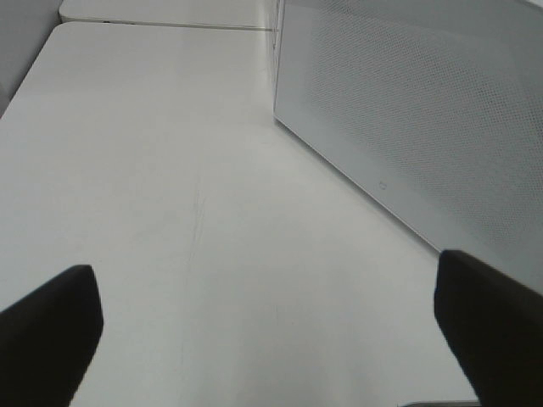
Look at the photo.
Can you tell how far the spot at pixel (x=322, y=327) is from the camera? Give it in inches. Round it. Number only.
15
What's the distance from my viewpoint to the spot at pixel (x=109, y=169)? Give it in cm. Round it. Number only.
47
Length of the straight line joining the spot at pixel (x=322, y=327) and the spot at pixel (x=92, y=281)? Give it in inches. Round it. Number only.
11
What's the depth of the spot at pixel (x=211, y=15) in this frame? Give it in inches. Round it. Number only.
28
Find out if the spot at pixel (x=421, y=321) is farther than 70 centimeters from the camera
no
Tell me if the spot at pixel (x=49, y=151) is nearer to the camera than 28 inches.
yes
